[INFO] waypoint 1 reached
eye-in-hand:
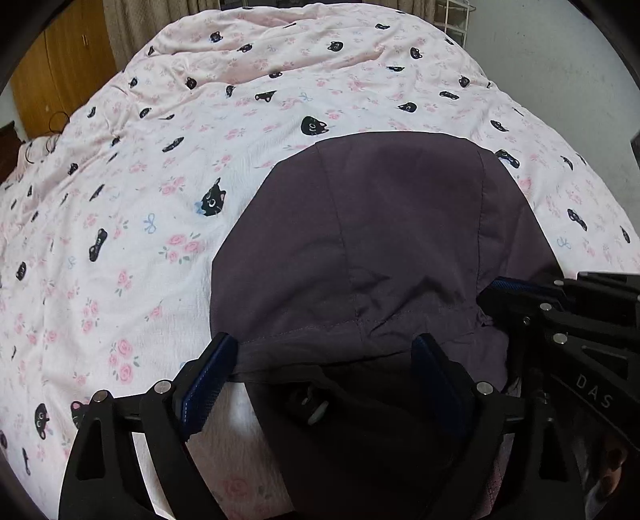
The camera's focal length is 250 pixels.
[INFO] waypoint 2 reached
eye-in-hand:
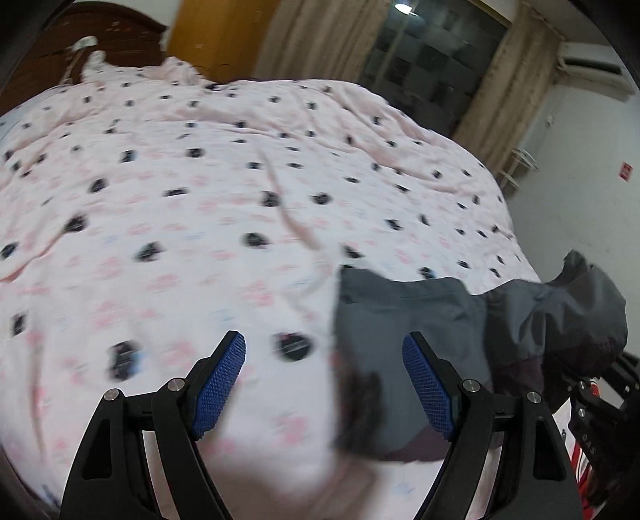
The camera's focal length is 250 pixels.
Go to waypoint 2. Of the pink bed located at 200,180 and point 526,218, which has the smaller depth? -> pink bed located at 200,180
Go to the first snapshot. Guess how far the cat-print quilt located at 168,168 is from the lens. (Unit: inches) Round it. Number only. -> 8
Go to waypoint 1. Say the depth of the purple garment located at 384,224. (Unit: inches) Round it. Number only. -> 4
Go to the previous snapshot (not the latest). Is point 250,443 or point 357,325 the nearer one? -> point 250,443
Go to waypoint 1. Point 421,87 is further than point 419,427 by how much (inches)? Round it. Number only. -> 8
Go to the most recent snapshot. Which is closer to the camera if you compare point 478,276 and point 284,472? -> point 284,472
